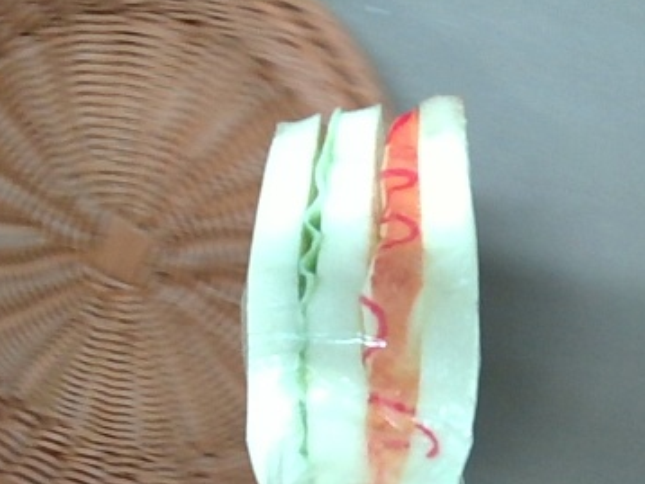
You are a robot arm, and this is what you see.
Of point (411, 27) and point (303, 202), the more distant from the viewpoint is point (411, 27).
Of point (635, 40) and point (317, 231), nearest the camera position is point (317, 231).
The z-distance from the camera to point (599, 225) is 12 in.
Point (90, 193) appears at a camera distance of 14 in.
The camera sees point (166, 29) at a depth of 13 in.
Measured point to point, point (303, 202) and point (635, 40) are 8 in apart.
